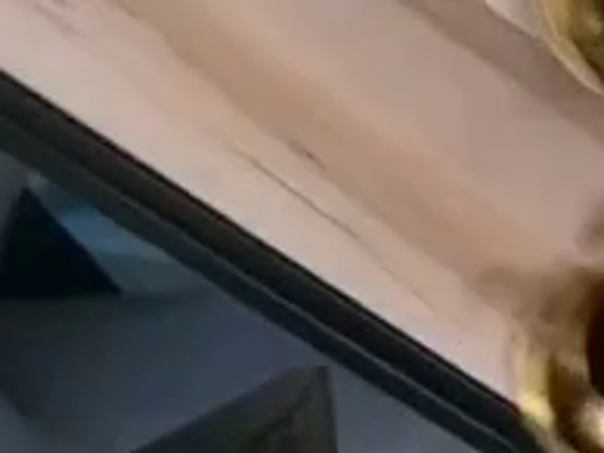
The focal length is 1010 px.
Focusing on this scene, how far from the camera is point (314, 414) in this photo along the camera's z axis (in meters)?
0.10

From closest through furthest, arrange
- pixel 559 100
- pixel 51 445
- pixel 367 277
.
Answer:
pixel 559 100 < pixel 367 277 < pixel 51 445

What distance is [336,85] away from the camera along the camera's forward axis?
0.27m

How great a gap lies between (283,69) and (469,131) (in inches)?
1.98

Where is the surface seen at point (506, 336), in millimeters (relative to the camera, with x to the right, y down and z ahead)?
(58, 32, 287)

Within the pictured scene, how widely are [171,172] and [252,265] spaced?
3.4cm

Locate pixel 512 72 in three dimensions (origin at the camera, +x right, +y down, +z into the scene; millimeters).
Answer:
(52, -39, 249)

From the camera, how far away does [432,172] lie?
0.27m

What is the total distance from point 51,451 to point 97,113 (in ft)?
1.17

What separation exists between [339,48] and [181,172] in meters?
0.06

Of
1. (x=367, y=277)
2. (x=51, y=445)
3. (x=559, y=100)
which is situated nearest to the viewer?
(x=559, y=100)

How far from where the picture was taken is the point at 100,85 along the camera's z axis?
28.9 centimetres

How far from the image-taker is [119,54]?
0.926 ft

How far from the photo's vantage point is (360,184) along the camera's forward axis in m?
0.28

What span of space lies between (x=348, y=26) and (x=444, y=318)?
0.09 m

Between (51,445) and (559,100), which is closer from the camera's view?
(559,100)

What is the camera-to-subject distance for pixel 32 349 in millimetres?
627

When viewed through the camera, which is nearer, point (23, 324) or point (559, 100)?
point (559, 100)

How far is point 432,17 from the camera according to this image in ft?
0.82

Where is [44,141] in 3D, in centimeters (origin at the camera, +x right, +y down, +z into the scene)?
(-6.7, -2.3, 30.2)

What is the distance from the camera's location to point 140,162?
29.6 cm
